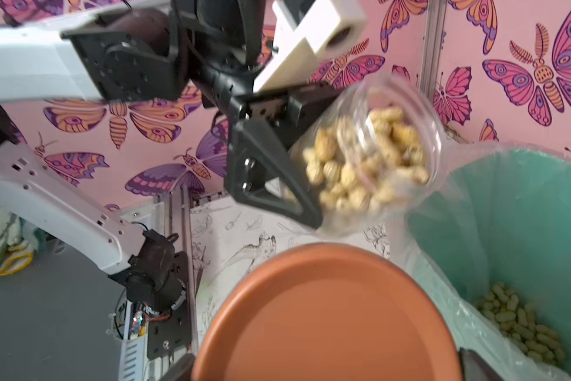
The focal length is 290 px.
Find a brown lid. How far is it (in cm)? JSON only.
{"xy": [327, 374], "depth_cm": 8.4}
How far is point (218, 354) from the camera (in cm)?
8.4
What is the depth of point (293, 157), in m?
0.214
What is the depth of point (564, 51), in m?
0.516
